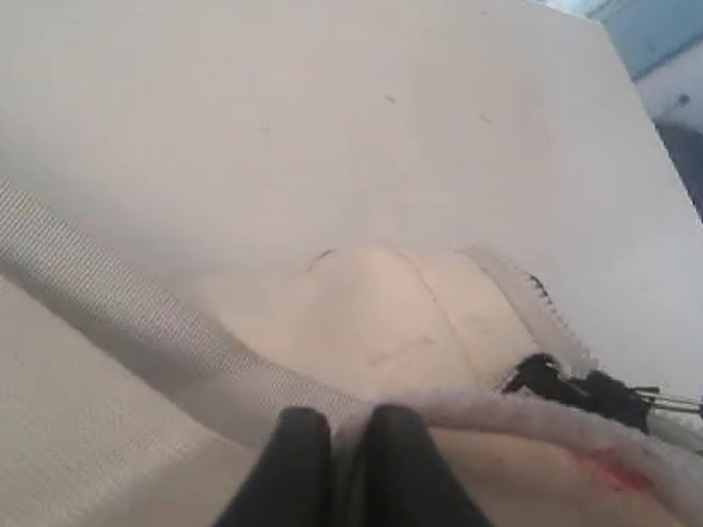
Say the depth of the spot at (609,250).
51.4 centimetres

Between the spot at (389,522) and the spot at (375,438), what's the distance?
1.9 centimetres

Does the spot at (495,40) sit beyond the 30 centimetres mark from the camera? Return a boolean.
True

How far away from the viewer does the spot at (539,269) sit?
44.0 centimetres

Less than 10 centimetres between the lens and the spot at (389,522)? Return a boolean.
True

the depth at the spot at (65,171)?
26.1 centimetres

